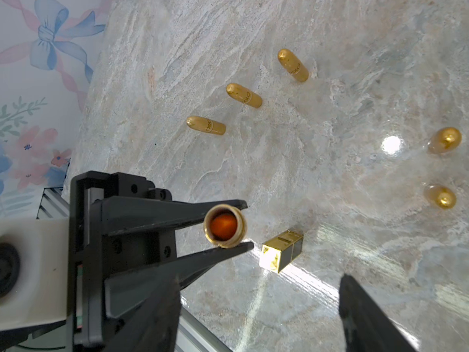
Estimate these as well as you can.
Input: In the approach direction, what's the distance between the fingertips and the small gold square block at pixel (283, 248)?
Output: 13.8 cm.
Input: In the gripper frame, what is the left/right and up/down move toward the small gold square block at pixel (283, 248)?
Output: 2.0 cm to the right, 13.3 cm down.
